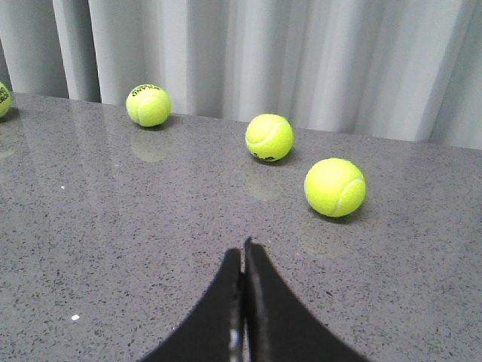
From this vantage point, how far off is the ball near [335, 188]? 39 centimeters
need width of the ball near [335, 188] 7 centimeters
